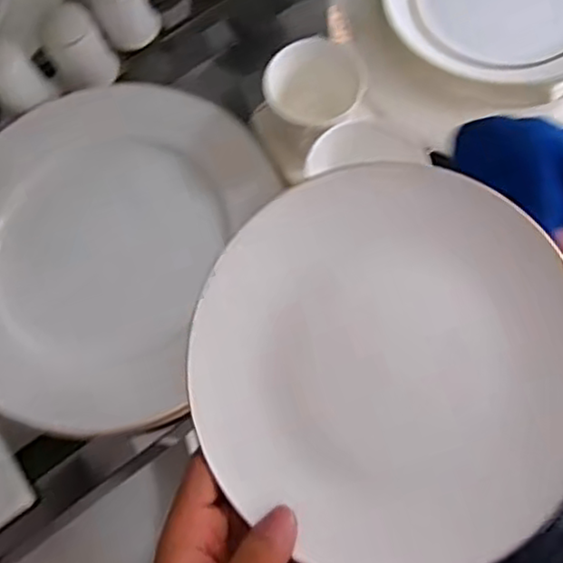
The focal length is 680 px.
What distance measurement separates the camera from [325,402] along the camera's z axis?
327mm

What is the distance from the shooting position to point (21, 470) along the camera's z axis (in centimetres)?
48.6

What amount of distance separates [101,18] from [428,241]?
1.213 ft

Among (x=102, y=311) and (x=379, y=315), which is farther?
(x=102, y=311)

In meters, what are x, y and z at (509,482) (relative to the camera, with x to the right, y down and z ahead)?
(0.098, 0.086, 0.295)

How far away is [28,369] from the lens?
0.485m

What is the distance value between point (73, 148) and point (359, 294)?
28.9 cm

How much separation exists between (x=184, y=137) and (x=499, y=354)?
0.305 m

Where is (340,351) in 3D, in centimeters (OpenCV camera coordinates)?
(2.9, 3.3, 32.8)

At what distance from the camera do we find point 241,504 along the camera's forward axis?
0.325 m

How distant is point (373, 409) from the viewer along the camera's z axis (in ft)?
1.054

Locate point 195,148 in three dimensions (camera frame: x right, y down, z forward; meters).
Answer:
(-0.065, -0.102, 0.511)

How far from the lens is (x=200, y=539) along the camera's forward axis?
32.1 centimetres

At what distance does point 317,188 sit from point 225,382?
0.342 ft

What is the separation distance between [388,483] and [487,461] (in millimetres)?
45

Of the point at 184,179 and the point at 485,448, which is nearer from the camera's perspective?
the point at 485,448

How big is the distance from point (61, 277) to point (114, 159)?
0.096m

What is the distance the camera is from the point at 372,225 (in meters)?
0.325

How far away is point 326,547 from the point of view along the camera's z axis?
0.311 m

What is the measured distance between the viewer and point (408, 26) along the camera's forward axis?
499mm
